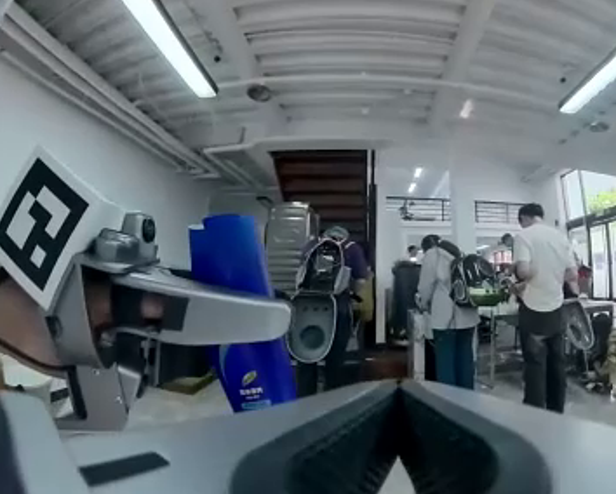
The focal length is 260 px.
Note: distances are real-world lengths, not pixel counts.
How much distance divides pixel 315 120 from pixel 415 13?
1701 millimetres

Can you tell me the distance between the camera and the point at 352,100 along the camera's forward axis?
8.318ft

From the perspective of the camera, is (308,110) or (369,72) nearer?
(369,72)

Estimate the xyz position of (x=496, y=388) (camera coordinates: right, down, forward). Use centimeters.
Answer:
(171.8, 143.0, 187.7)

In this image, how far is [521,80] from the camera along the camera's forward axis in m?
1.58

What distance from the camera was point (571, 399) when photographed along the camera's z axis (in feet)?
4.18

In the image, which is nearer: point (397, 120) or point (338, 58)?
point (338, 58)

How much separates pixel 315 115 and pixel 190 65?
1531mm

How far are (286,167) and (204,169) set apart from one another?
119.2cm

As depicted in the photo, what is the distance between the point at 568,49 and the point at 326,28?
1943 mm

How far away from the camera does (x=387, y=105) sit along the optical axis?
2.50m

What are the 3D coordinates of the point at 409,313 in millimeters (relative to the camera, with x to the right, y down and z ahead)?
(938, 653, 2303)

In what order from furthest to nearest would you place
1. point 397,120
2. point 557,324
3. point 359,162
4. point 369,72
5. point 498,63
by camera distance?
1. point 359,162
2. point 397,120
3. point 369,72
4. point 498,63
5. point 557,324

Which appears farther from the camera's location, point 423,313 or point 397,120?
point 397,120

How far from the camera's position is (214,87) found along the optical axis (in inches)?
80.68

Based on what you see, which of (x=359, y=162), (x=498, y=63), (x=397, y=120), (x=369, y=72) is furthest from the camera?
(x=359, y=162)

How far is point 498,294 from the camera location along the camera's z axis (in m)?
1.44

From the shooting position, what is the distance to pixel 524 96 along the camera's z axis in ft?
5.12

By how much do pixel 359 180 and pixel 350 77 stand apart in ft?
6.04

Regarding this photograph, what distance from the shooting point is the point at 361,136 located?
2808 mm

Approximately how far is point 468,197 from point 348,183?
1761mm

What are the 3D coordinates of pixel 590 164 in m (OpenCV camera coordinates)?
(3.719, -1.214, 2.076)

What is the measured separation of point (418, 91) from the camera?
7.137ft
